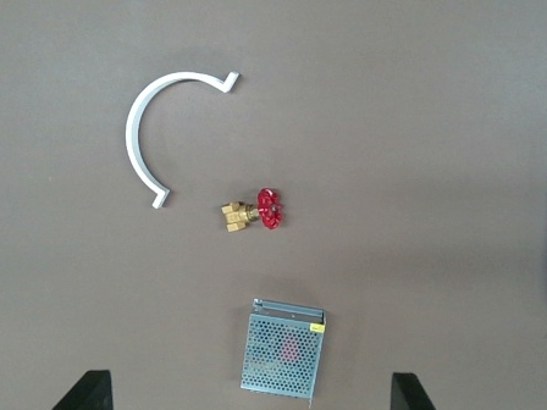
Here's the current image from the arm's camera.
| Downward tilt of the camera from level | 80 degrees |
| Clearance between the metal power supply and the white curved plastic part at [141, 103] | 0.177 m |
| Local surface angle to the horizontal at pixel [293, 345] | 3 degrees |
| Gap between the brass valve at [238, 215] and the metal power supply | 0.102 m |
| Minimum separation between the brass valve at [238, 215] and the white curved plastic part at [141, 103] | 0.069 m |
